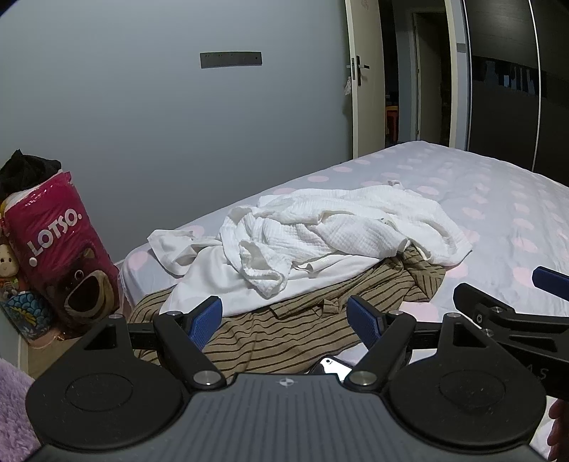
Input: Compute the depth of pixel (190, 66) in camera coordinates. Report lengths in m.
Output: 1.26 m
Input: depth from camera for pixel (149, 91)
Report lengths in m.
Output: 1.17 m
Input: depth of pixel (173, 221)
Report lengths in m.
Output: 1.57 m
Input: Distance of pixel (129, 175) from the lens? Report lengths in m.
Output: 1.27 m
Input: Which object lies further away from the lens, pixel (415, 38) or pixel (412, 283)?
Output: pixel (415, 38)
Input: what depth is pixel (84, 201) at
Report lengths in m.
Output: 1.13 m
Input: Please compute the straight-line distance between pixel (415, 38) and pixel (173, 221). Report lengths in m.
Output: 4.08 m
